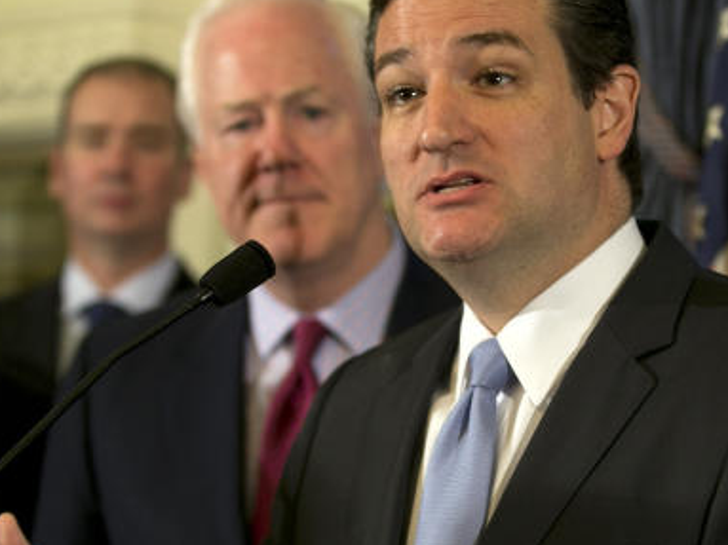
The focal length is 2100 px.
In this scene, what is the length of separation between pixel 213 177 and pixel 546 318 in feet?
3.91

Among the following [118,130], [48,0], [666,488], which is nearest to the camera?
[666,488]

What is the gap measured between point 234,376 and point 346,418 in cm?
78

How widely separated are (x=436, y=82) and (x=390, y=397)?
348 millimetres

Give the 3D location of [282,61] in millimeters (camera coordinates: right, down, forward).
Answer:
(-125, -321, 3234)

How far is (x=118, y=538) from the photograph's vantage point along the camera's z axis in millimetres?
3005

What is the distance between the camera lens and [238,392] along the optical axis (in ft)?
10.1

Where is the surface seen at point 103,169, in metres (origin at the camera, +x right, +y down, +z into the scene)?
(-0.51, -0.20, 4.17)

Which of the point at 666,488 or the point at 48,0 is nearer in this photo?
the point at 666,488

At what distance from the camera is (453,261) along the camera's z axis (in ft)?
7.11

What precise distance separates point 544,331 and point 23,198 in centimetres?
317

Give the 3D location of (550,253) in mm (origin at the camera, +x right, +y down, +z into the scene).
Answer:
(192, -19, 2170)

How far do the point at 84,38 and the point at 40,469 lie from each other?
183 centimetres

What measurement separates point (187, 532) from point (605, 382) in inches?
42.7

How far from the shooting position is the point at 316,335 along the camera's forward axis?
3.09 meters

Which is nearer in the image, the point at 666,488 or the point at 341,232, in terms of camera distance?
the point at 666,488

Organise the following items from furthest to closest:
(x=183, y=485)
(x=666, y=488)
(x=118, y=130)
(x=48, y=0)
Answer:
1. (x=48, y=0)
2. (x=118, y=130)
3. (x=183, y=485)
4. (x=666, y=488)

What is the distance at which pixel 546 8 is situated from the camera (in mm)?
2213

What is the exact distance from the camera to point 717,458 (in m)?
1.92

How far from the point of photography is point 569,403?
203 centimetres

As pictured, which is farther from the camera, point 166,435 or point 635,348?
point 166,435

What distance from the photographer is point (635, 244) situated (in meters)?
2.21

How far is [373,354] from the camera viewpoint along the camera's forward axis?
7.90ft
